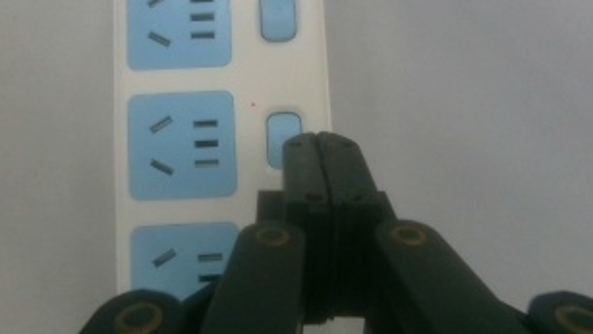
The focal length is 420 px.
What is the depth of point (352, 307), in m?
0.08
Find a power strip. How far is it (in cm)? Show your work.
Location: (221, 70)
Edges: (114, 114), (329, 111)
Size in pixels = sqrt((329 - 114)^2 + (114 - 111)^2) = 215 px
True size ≈ 6.9 cm
Distance = focal length * true size / size in pixels = 420 * 6.9 / 215 = 13.5 cm
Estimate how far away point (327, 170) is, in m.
0.09
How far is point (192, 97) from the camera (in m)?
0.14
